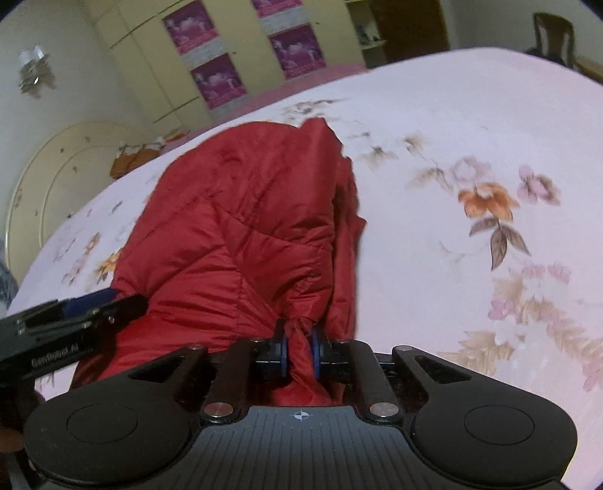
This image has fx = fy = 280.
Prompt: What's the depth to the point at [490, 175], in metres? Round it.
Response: 0.22 metres or so.

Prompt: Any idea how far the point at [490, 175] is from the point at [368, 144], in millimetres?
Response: It comes to 163 millimetres.

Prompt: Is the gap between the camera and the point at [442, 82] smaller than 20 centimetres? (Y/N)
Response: N

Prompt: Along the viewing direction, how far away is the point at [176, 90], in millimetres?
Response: Close to 2004 millimetres.

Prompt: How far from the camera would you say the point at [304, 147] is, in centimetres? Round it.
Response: Maybe 17 centimetres.

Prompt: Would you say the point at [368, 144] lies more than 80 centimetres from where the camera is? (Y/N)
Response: N

